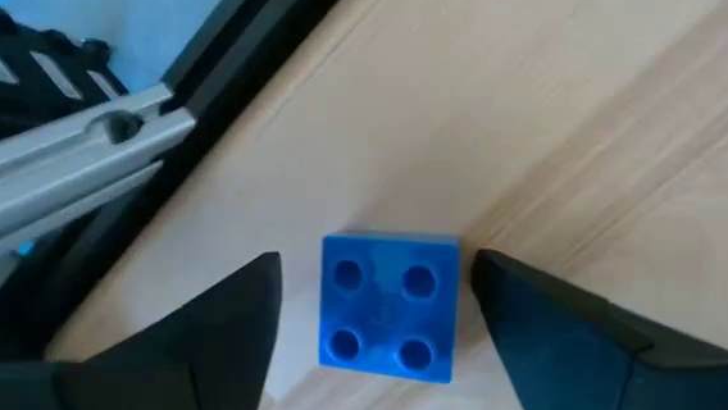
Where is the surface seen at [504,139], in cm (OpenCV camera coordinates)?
(3.8, -1.8, 11.4)

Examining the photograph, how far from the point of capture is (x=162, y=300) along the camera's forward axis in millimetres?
142

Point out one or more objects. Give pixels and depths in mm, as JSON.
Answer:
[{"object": "blue block", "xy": [387, 309], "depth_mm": 96}, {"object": "black frame rail", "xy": [258, 37], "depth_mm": 120}]

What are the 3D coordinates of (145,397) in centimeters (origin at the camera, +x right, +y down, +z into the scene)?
(-2.5, 2.2, 4.6)

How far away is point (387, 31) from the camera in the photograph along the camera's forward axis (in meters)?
0.121

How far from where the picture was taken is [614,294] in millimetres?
107

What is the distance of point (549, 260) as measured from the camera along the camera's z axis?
0.111 meters

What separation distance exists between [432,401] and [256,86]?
0.354ft

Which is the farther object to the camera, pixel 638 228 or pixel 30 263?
pixel 30 263

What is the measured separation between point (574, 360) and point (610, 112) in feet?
0.221

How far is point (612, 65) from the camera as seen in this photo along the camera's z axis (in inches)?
4.23

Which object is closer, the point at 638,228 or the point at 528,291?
the point at 528,291

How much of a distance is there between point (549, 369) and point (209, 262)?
10.5 centimetres

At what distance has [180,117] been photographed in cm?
11.0

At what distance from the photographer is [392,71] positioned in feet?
0.398

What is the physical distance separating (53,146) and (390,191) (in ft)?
0.287

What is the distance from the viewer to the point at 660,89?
10.5cm

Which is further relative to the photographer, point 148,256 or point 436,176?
point 148,256
